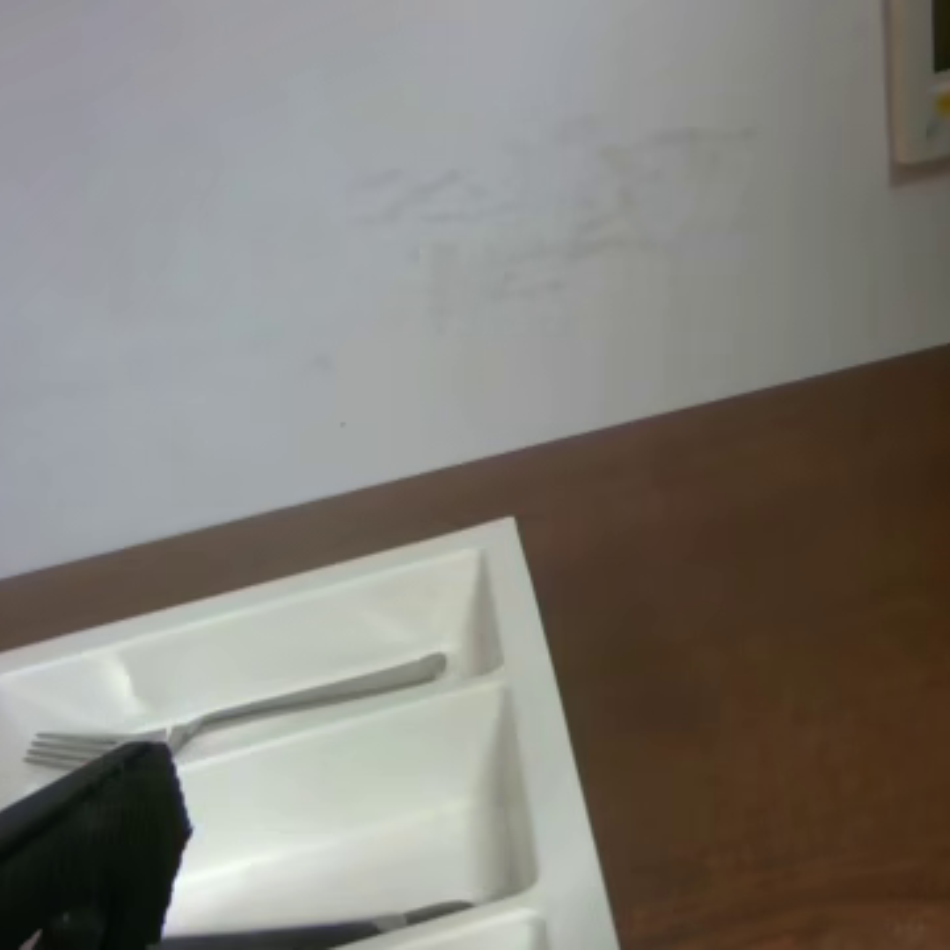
In the end effector frame, the vertical misalignment between the approach axis and the tray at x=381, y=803 is 18.5 centimeters down.
The gap between the jaw tips and the fork is about 41.4 centimeters.
With respect to the gripper tips, the lateral displacement of the tray is 7.9 centimeters to the left.
Looking down the gripper's axis, the fingertips are behind the tray by 17.7 centimeters.
